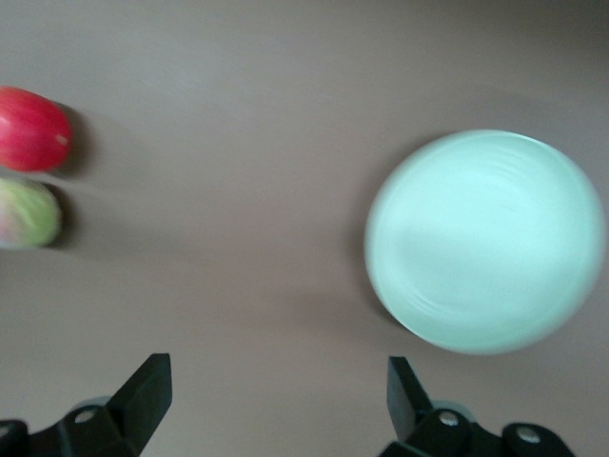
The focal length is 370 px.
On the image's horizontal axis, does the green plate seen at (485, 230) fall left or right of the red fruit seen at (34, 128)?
Right.

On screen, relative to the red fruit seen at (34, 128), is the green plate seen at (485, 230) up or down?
Down.

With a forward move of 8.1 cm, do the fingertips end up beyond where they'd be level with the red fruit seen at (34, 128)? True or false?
False.

